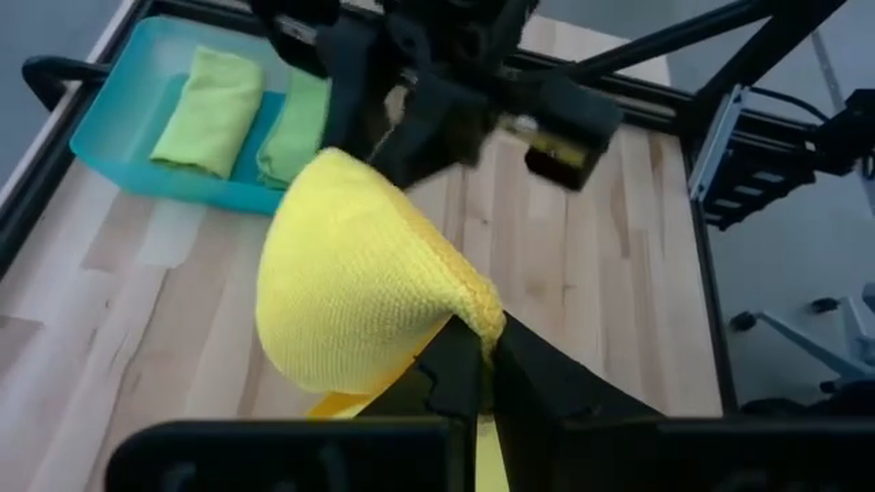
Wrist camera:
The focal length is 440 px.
The width across the lime green towel near x=201, y=138 works out to 78 mm.
Looking at the lime green towel near x=201, y=138 and the cloth near x=365, y=279, the camera sits closer to the cloth.
